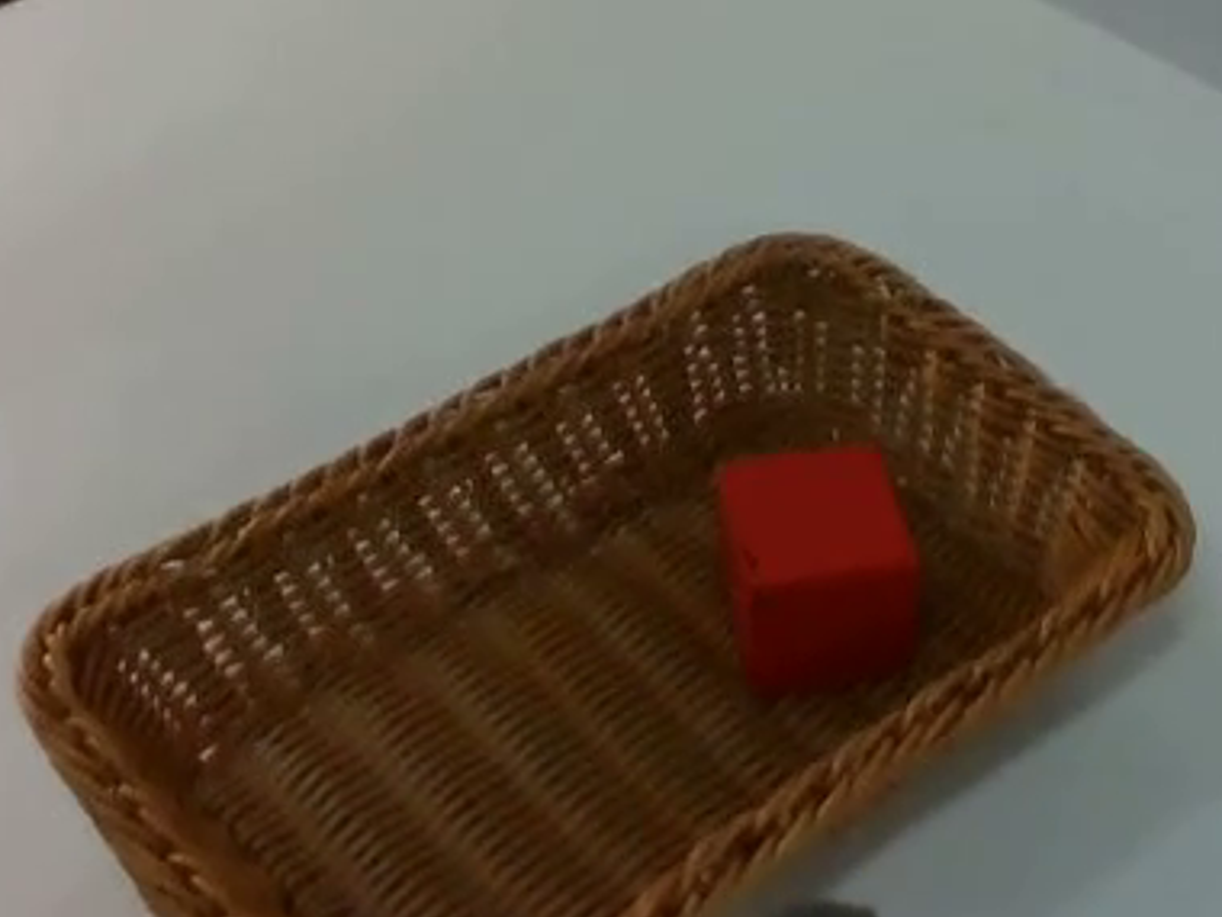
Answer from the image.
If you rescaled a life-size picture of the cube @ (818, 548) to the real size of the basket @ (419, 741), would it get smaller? No
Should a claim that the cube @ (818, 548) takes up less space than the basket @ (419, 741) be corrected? No
